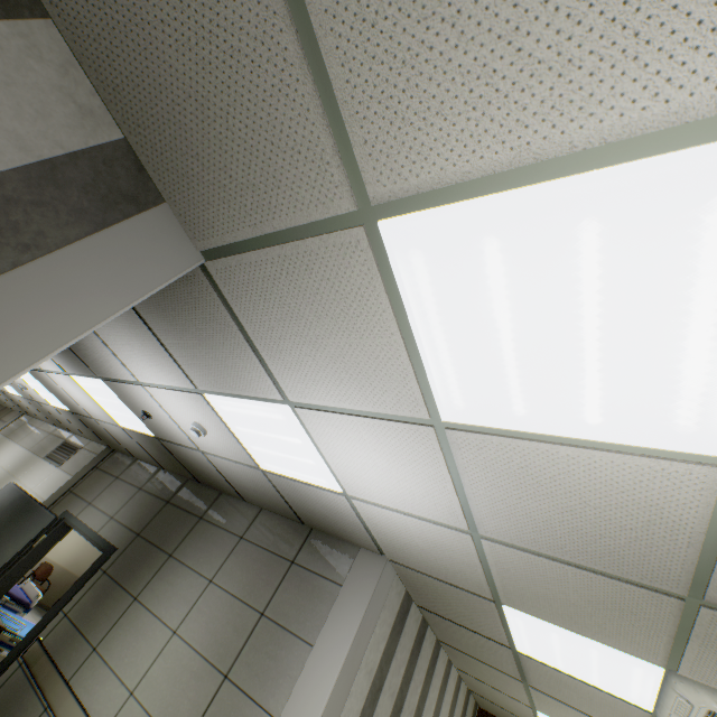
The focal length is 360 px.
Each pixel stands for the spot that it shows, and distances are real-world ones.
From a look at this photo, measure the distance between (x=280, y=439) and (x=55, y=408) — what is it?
6.65 meters

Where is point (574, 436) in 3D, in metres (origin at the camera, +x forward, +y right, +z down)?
(1.36, 0.82, 0.30)

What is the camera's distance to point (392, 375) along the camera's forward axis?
1.63m

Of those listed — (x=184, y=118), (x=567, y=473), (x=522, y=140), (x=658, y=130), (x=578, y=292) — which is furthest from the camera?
(x=567, y=473)

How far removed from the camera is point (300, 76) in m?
1.00

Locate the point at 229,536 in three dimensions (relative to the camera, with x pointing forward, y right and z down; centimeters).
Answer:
(416, -150, 206)

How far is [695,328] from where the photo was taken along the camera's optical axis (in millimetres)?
942

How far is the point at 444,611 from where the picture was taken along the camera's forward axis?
3.51m

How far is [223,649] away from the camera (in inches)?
125

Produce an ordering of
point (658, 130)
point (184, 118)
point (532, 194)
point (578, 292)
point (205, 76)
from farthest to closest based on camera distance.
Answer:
1. point (184, 118)
2. point (205, 76)
3. point (578, 292)
4. point (532, 194)
5. point (658, 130)

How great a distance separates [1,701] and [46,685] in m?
0.57

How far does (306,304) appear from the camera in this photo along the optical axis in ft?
5.24

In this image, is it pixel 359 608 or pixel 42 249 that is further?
pixel 359 608

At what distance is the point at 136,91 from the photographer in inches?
51.0

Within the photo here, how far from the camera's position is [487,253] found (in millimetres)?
1072

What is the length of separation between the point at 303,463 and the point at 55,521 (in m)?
5.27

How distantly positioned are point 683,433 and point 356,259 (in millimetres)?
1216

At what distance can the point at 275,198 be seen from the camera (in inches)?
51.6

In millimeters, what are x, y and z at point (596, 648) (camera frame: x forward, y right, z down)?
(2439, 1620, 1971)

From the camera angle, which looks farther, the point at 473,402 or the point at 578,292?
the point at 473,402

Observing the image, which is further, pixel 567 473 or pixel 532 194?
pixel 567 473

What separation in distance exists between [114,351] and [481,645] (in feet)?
15.0

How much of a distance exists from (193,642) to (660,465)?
13.2 ft
